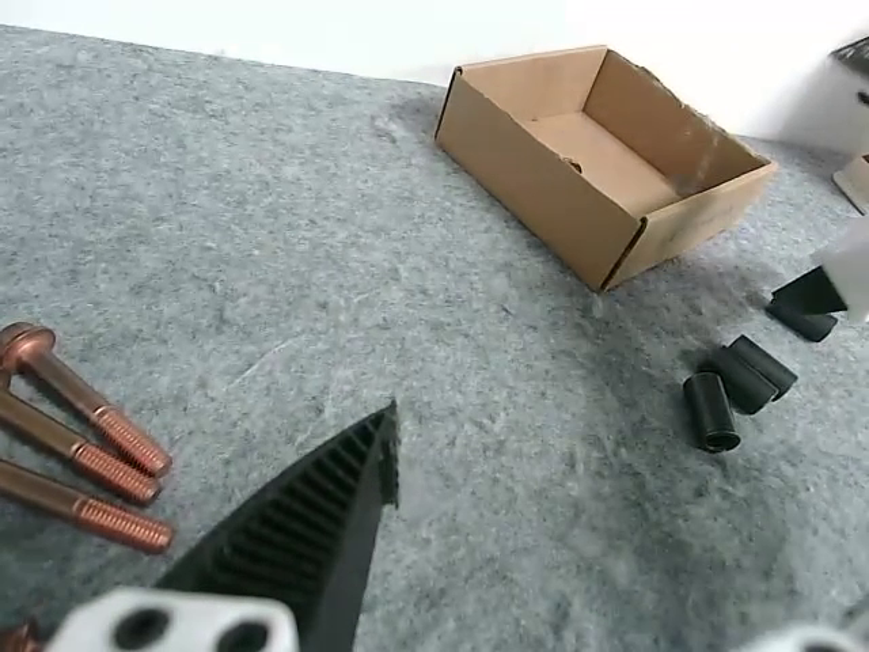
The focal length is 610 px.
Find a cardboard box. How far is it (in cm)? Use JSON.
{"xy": [537, 155], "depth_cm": 34.3}
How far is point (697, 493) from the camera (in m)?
0.266
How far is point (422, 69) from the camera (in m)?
0.447
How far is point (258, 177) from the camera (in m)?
0.332
